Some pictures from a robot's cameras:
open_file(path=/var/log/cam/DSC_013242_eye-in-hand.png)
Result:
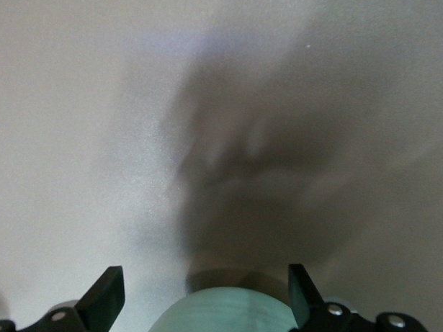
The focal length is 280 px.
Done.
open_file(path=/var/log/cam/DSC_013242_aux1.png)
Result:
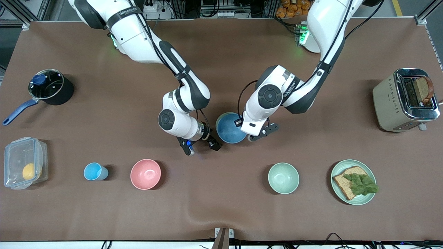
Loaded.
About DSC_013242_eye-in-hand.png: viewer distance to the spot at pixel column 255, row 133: 0.139 metres
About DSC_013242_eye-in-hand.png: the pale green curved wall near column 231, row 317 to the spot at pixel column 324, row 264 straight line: 0.067 metres
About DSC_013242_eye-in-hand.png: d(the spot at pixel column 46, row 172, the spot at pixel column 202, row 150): 0.109 metres
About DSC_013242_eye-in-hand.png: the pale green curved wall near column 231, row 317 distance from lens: 0.154 metres
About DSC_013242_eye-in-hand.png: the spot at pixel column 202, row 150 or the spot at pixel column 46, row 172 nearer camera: the spot at pixel column 202, row 150
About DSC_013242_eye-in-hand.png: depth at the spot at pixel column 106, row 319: 0.127 metres
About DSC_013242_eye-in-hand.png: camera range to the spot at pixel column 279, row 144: 0.140 metres
